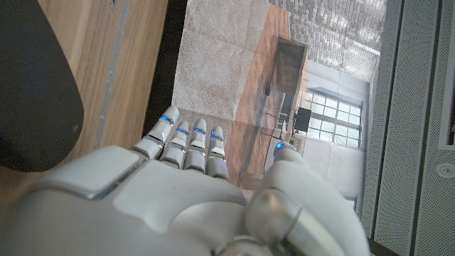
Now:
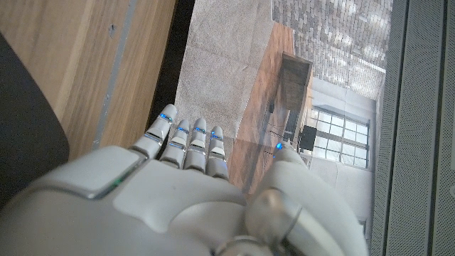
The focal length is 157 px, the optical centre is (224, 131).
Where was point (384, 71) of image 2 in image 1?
[378, 53]
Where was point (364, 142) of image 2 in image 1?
[356, 123]
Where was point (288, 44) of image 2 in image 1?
[284, 27]
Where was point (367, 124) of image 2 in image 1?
[360, 106]
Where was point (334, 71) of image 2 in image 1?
[329, 54]
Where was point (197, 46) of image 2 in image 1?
[195, 30]
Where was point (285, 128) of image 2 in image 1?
[281, 110]
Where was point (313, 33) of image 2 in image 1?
[309, 16]
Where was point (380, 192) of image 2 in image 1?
[372, 174]
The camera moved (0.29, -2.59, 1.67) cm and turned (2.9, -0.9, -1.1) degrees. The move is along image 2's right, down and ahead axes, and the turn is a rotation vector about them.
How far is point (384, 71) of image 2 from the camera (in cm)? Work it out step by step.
Same point in image 1: (378, 53)
Lens distortion: small, but non-square pixels can throw off triangulation
Depth by eye: about 63.7 cm
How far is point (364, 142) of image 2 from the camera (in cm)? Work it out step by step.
Same point in image 1: (356, 123)
Lens distortion: small
Without the rotation = (356, 123) rotated by (-2.9, 0.9, 1.1) degrees = (360, 133)
Shift in y = 133 - 142 = -9 px, too small to triangulate
Depth by eye: about 59.9 cm
